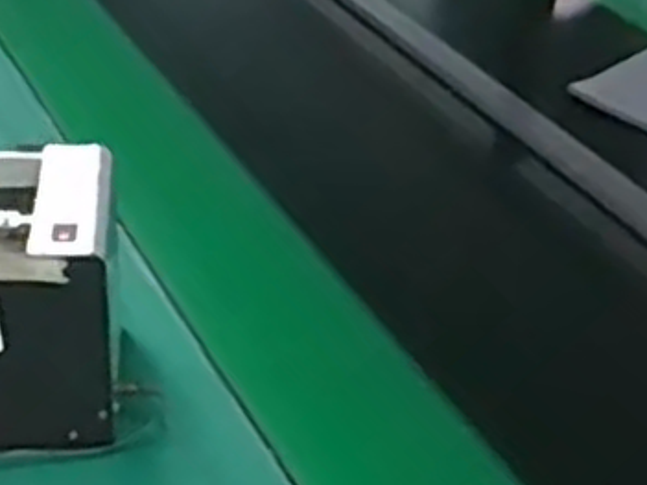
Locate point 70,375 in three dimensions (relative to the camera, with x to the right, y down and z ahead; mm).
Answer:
(-149, 78, 697)

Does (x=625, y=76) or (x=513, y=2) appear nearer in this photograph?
(x=625, y=76)

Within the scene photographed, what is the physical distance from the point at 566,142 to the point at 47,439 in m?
1.191

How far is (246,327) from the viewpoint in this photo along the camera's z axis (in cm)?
165.3

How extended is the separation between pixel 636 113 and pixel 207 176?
58.7cm

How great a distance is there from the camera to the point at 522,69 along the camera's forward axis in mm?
2346

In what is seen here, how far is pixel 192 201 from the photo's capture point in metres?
1.617

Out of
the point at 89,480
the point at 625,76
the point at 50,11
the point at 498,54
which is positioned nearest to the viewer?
the point at 89,480

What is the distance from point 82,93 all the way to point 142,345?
78.3cm

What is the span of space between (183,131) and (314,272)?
0.260m

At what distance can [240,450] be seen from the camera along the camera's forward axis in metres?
0.760

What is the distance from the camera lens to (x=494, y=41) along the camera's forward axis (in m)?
2.448

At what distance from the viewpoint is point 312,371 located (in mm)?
1611

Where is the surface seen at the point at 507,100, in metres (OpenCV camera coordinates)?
(0.286, -0.220, 1.850)

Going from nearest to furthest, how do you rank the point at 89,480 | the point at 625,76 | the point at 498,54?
the point at 89,480 < the point at 625,76 < the point at 498,54

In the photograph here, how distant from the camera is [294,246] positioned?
1.624 meters

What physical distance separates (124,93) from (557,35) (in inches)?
40.75

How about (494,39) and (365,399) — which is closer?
(365,399)

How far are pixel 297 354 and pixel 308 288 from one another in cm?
9.2

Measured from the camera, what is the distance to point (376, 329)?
160.2cm

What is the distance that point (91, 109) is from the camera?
155.6cm

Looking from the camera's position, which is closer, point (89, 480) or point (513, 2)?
point (89, 480)

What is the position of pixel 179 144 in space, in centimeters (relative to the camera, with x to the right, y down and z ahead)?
(-19.4, -13.2, 160.3)
